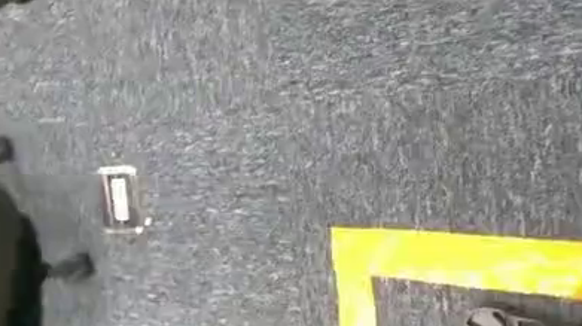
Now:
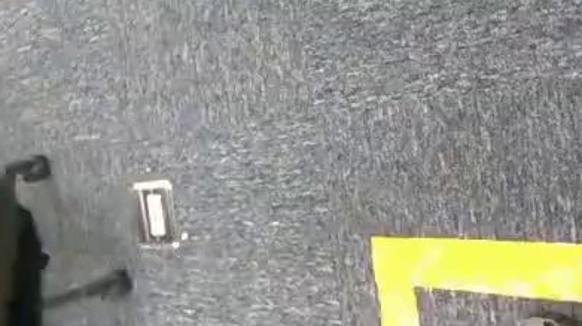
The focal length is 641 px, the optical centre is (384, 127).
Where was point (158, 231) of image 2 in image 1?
[122, 216]
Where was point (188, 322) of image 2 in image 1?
[150, 306]
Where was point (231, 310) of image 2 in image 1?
[193, 295]
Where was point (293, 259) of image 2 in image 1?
[255, 247]
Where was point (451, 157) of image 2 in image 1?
[410, 151]
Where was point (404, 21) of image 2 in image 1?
[368, 18]
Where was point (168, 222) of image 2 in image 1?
[132, 207]
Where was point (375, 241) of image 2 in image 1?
[335, 231]
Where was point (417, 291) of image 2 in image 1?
[374, 279]
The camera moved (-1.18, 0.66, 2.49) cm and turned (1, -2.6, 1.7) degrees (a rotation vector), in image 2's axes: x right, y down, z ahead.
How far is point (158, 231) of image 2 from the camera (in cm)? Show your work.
Match in image 1: (122, 216)
Lens distortion: small
With the camera's turn undone = (122, 216) rotated by (-1, 2.6, -1.7) degrees = (158, 233)
Disparity in y = 233 − 231 = 2 px, too small to triangulate
Depth by eye ≈ 100.0 cm
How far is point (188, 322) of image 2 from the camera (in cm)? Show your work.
Match in image 1: (150, 306)
Lens distortion: small
With the camera's turn undone = (150, 306) rotated by (-1, 2.6, -1.7) degrees = (187, 322)
Disparity in x = 187 − 188 = -1 px, too small to triangulate
Depth by eye ≈ 96.9 cm
